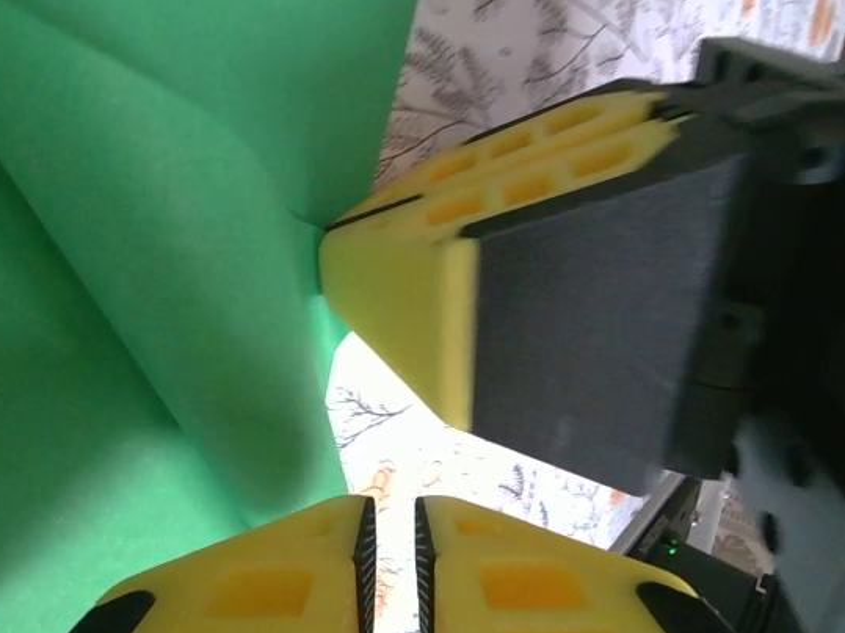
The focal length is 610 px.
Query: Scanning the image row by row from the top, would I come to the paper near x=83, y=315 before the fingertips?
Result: yes
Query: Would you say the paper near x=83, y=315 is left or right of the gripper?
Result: left
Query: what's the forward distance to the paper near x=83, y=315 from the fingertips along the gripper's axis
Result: 0.8 cm
